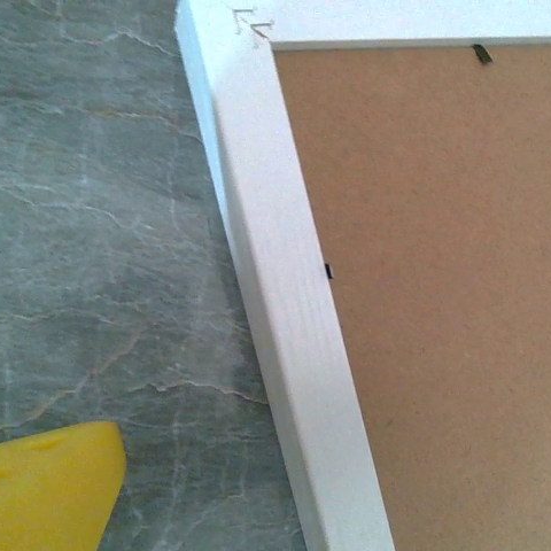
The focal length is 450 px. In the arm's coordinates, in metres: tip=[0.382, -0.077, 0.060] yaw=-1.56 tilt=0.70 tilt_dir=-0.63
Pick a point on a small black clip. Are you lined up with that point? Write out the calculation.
Small black clip: at (482, 54)
Going straight down, the gripper lands at: (294, 416)
Gap right in the image ≈ 0.074 m
Gap up in the image ≈ 0.123 m
Image right, in the arm's axes = (cos(yaw), sin(yaw)) = (cos(-1.56), sin(-1.56)) = (0.011, -1.000)
Image up, in the arm's axes = (-sin(yaw), cos(yaw)) = (1.000, 0.011)
Move = gap right × image right + gap up × image up = 0.074 × (0.011, -1.000) + 0.123 × (1.000, 0.011) = (0.124, -0.073) m
Goal = tip + move = (0.382, -0.077) + (0.124, -0.073) = (0.506, -0.150) m
Length of the move = √(0.124² + (-0.073)²) = 0.144 m
Lined up (within 0.02 m)? 0.144 ≥ 0.02, so no
